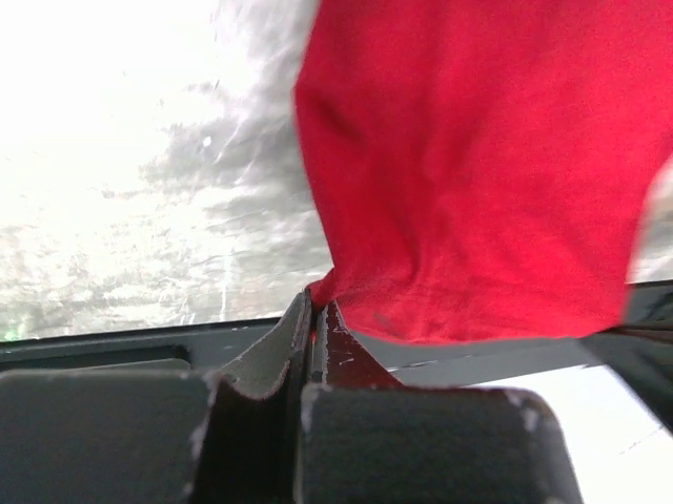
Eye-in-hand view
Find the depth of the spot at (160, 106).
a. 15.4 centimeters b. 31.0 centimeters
a. 15.4 centimeters
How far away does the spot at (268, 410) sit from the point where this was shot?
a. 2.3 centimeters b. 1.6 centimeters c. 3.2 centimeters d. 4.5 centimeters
d. 4.5 centimeters
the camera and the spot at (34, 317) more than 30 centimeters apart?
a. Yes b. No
b. No
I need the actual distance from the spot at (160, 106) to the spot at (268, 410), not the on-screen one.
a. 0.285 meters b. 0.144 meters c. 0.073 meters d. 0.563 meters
b. 0.144 meters
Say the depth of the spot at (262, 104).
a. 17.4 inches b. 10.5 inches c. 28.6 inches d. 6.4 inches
d. 6.4 inches
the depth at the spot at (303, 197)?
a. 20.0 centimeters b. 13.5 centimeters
a. 20.0 centimeters
